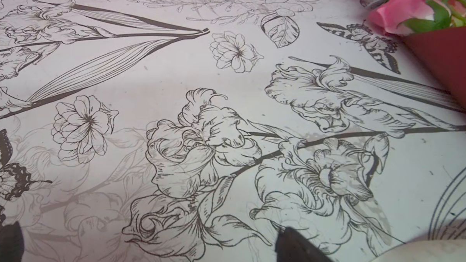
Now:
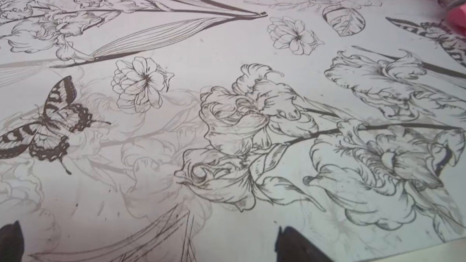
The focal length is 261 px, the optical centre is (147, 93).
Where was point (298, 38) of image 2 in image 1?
[239, 54]
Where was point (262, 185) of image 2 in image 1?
[210, 227]
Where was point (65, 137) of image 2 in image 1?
[0, 208]
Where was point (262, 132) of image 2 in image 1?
[209, 166]
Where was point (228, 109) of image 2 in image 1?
[175, 145]
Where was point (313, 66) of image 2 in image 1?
[254, 83]
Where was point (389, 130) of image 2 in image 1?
[325, 144]
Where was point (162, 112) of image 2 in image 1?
[107, 158]
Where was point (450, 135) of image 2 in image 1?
[376, 140]
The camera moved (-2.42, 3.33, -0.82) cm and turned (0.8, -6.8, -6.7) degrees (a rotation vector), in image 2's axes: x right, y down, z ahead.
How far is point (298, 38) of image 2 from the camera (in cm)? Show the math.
In image 1: (239, 54)
Lens distortion: small
Corrected for the turn = (239, 54) rotated by (-0.8, 6.8, 6.7) degrees = (279, 69)
Parallax in y = 69 - 38 = 31 px
Pixels from centre = 69 - 93 = -24 px
Depth = (focal length * move down - pixels from centre * move ahead) / parallax = (261 * 3.33 - (-24) * (-0.82)) / 31 = (869.13 - 19.68) / 31 = 849.45 / 31 = 27.4 cm
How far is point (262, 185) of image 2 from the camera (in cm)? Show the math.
In image 1: (210, 227)
Lens distortion: small, but non-square pixels can throw off triangulation
Depth: about 17.2 cm
